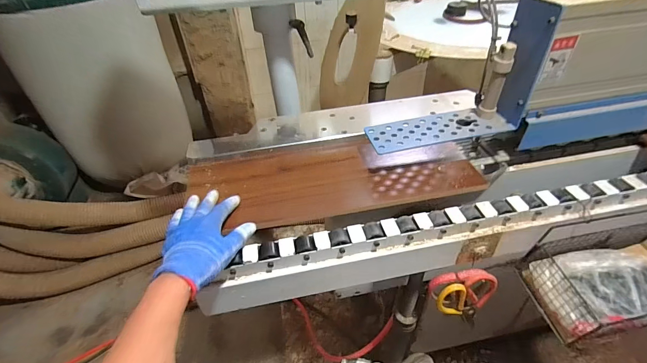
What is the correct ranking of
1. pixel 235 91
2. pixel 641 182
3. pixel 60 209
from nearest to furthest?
pixel 641 182
pixel 60 209
pixel 235 91

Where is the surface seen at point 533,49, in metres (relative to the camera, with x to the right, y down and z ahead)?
(0.297, -0.187, 0.468)

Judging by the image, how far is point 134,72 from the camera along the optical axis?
4.882ft

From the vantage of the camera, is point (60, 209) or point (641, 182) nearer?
point (641, 182)

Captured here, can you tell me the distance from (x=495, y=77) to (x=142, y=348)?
579 mm

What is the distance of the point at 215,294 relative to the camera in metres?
0.456

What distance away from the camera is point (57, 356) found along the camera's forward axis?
4.075 feet

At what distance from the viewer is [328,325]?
1279 millimetres

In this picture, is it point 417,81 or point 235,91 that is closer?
point 235,91

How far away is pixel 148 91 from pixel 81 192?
67.5 centimetres

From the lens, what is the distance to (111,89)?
58.00 inches

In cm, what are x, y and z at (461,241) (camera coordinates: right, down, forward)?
(20.5, 8.9, 48.7)

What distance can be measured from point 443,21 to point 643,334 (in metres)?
1.363

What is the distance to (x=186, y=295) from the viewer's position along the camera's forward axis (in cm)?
35.2

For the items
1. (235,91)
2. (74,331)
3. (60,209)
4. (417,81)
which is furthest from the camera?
(417,81)

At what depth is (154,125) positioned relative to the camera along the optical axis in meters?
1.693

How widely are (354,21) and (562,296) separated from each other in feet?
3.395

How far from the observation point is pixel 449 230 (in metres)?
0.475

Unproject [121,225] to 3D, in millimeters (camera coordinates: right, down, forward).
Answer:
(-905, 197, 1447)

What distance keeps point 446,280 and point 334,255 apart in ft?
0.707

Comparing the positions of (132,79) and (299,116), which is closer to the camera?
(299,116)

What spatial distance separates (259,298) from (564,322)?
45.8 cm

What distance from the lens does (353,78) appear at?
114.7cm
